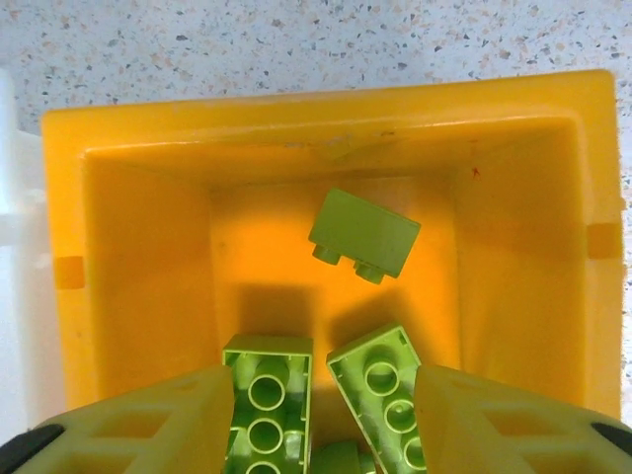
gripper lateral delta to the green brick @ column 373, row 369 = 2 cm to the right
gripper lateral delta to the orange-yellow bin @ column 185, row 202 = 5 cm to the left
forward gripper travel left to the green brick @ column 373, row 369 = 4 cm
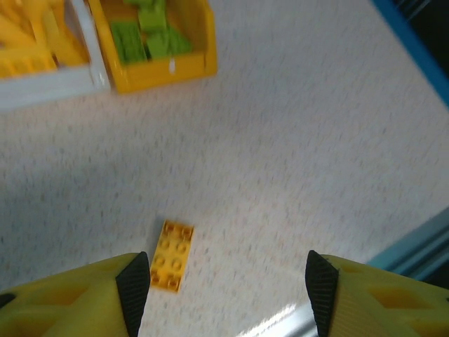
gripper lateral delta to the orange-yellow bin @ column 191, row 15 = 5 cm to the left
forward gripper travel left to the orange-yellow bin @ column 191, row 15 = 31 cm
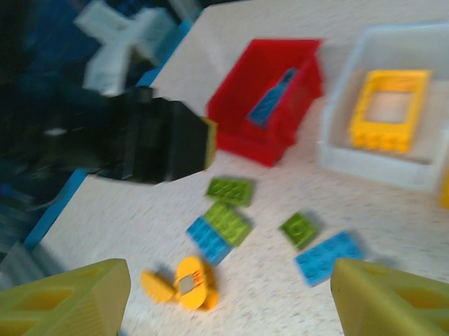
gripper lateral delta to the blue brick @ column 316, row 262 = 9 cm to the right
forward gripper travel left to the blue brick @ column 316, row 262 = 15 cm
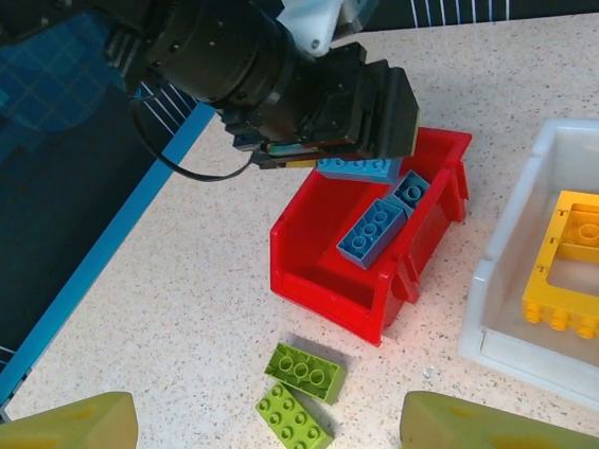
forward gripper travel left to the small green brick @ column 294, row 426 = 17 cm
